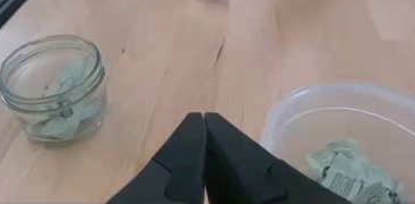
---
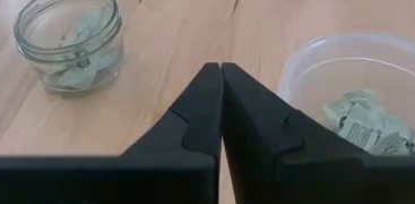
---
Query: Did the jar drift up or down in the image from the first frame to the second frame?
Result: up
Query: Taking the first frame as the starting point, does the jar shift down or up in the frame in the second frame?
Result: up
